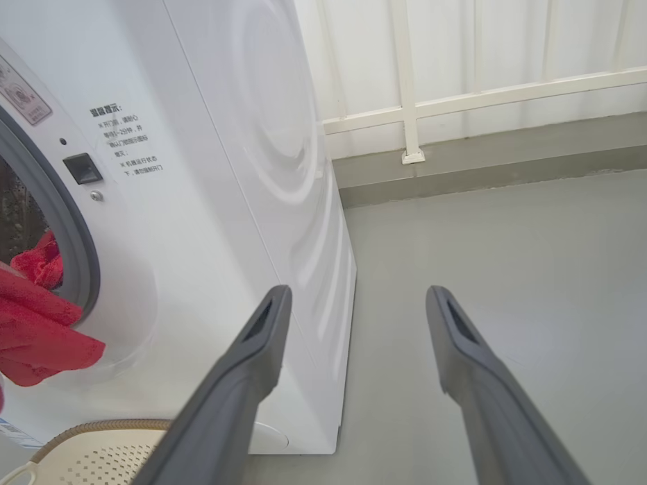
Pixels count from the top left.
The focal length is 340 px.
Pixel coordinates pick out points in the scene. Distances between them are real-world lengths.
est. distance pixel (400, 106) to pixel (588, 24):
58.3 centimeters
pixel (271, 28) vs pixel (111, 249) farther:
pixel (271, 28)
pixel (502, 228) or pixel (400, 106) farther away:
pixel (400, 106)
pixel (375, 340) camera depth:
68.0 centimeters
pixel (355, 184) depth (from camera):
117.3 centimeters
